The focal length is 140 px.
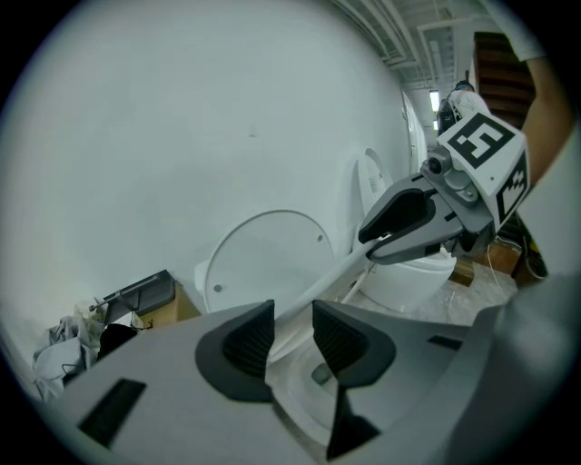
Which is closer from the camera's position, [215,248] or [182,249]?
[215,248]

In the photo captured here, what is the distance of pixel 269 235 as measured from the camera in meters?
0.278

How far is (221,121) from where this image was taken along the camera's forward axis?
1.110 feet

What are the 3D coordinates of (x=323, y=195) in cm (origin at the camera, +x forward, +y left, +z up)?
(67.1, -16.8, 19.1)

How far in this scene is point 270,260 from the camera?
0.288 metres

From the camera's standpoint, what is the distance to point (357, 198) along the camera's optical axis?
849 millimetres

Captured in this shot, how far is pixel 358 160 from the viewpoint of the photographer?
711mm

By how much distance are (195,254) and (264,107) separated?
22.90 inches

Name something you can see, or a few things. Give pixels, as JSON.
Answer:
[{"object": "bowl", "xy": [308, 400]}, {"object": "toilet seat", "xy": [335, 272]}]

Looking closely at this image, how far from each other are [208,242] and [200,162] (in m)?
0.255

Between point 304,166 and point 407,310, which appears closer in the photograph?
point 304,166

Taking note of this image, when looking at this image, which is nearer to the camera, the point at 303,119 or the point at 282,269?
the point at 282,269

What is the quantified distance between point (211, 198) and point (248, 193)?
123 millimetres

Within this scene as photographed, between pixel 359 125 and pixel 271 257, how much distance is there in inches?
40.21

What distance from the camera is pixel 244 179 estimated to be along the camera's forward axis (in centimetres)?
43.7

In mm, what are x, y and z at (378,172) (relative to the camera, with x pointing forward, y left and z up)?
(831, -623, 436)

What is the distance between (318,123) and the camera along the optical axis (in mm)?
546

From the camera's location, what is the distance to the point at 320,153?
0.598 m
